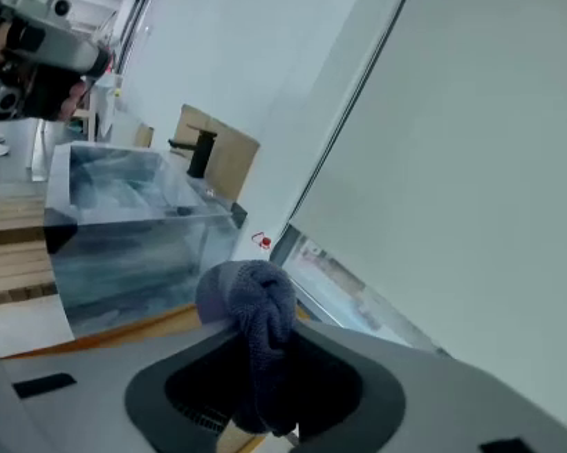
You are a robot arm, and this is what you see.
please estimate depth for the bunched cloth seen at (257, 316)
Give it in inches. 3.7 inches
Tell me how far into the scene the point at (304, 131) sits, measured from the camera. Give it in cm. 60.8 centimetres
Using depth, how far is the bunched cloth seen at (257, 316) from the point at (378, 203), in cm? 65.3 centimetres
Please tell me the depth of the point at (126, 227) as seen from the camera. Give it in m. 0.360 metres
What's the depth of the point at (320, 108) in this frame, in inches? 23.3 inches
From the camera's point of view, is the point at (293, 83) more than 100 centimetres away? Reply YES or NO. NO
